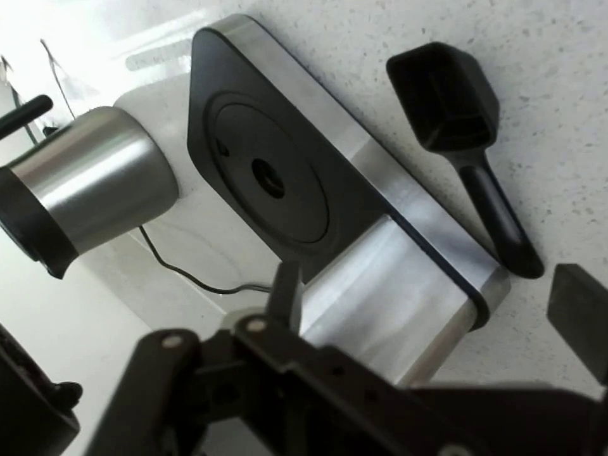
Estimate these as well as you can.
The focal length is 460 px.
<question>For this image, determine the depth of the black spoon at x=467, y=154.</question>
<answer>0.229 m</answer>
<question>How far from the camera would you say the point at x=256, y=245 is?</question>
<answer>0.553 m</answer>
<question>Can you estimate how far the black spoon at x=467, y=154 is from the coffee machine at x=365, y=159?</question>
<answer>0.066 m</answer>
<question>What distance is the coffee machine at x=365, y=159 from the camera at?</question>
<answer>0.277 m</answer>
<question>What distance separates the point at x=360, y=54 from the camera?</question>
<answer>0.264 m</answer>
